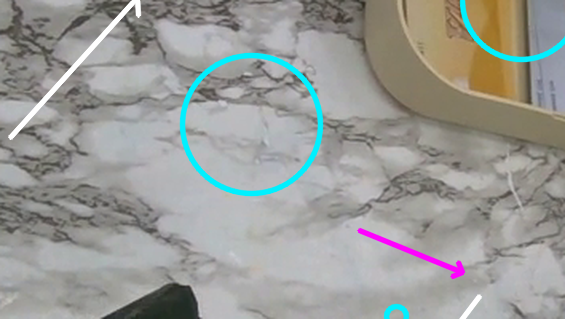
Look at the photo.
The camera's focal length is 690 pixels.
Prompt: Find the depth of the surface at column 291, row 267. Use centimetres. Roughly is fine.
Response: Close to 29cm.

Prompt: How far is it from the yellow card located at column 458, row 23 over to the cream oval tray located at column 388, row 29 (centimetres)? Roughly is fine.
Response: 6cm or so.

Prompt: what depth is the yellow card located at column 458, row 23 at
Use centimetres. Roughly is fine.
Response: About 34cm from the camera.

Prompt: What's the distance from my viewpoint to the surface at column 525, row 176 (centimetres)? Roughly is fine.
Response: Its depth is about 34cm.

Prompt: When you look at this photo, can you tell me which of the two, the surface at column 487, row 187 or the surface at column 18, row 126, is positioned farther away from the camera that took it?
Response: The surface at column 487, row 187, it's more distant.

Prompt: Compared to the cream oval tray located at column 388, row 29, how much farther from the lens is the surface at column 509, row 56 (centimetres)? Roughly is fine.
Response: 5cm farther.

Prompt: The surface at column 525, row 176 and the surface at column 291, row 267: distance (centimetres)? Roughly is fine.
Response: ~14cm

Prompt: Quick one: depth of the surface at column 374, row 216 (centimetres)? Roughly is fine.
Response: About 31cm.

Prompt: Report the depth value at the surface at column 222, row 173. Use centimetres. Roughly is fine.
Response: 29cm or so.

